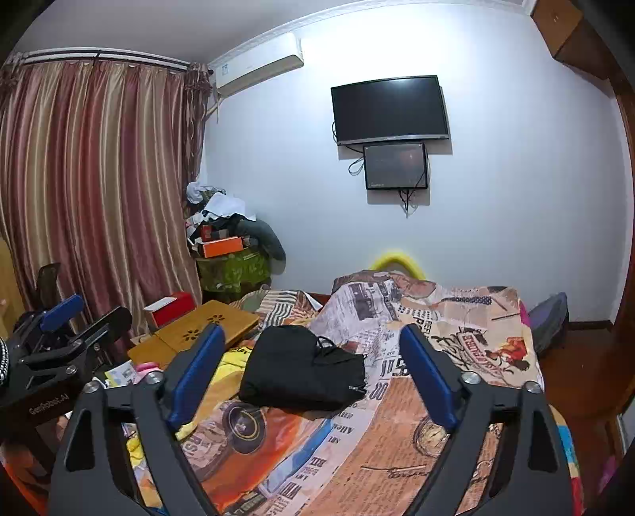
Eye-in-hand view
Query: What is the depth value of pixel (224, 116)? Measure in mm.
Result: 1844 mm
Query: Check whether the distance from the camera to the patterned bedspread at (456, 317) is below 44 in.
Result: yes
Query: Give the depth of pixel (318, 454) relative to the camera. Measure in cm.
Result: 32.7 cm
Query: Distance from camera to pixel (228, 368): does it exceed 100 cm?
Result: no
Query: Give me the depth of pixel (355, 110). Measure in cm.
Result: 131.7 cm
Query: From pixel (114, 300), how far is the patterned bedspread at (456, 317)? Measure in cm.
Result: 184.9 cm
